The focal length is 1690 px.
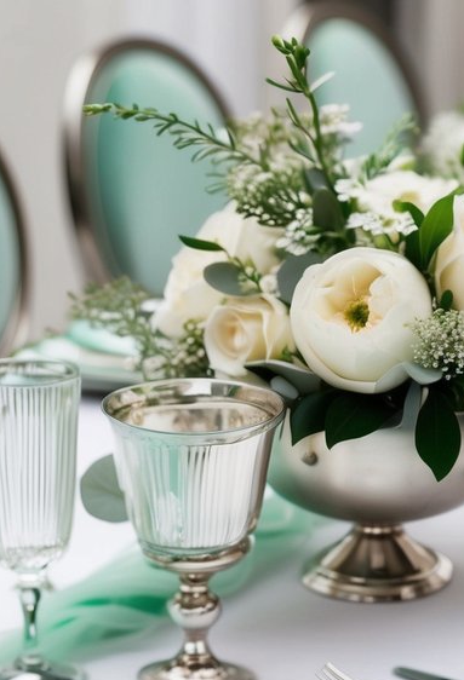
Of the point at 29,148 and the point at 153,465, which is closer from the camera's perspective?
the point at 153,465

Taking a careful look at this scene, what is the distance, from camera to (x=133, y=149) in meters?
2.28

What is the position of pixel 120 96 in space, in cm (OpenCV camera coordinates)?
(-15, -33, 230)

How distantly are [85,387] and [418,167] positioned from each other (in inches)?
14.0

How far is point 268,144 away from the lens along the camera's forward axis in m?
1.13

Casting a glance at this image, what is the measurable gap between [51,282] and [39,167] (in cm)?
25

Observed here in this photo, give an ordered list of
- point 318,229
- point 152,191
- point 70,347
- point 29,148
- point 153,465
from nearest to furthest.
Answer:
point 153,465 < point 318,229 < point 70,347 < point 152,191 < point 29,148

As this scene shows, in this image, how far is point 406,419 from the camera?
39.6 inches

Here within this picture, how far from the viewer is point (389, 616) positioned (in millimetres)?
1055

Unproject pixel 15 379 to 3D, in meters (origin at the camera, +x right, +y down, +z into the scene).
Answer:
(-0.12, 0.02, 0.96)

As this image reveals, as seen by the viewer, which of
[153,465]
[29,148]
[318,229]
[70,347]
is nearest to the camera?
[153,465]

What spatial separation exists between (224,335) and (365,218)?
0.38ft

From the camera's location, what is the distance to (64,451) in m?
0.94

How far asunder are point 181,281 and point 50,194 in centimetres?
246

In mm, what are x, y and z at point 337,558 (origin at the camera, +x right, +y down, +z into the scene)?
(70, 145, 1115)

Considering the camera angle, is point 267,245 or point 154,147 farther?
point 154,147

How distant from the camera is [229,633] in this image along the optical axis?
1.03m

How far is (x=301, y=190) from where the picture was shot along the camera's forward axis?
109 centimetres

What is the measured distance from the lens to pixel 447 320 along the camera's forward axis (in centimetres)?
98

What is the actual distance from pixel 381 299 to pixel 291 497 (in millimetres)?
174

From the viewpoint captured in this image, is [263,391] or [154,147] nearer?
[263,391]

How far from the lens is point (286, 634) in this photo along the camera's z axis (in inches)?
40.4

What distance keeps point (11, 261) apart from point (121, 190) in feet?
0.71
